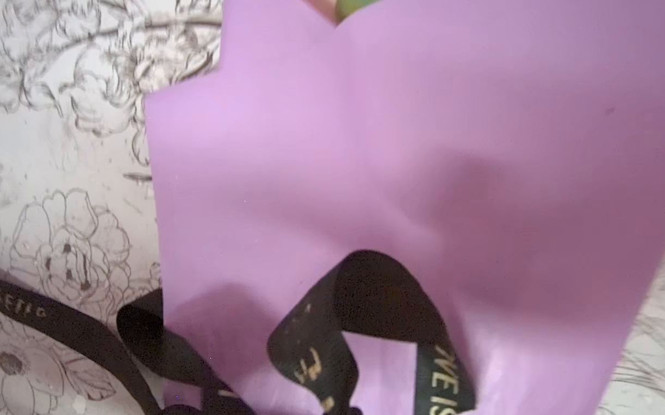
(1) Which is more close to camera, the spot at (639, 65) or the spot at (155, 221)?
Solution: the spot at (639, 65)
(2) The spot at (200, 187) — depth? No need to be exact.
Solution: 21 centimeters
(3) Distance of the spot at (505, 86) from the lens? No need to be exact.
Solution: 14 centimeters
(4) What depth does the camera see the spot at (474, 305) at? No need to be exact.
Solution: 15 centimeters
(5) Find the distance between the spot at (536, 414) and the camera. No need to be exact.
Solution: 15 centimeters
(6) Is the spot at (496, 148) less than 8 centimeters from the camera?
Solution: no
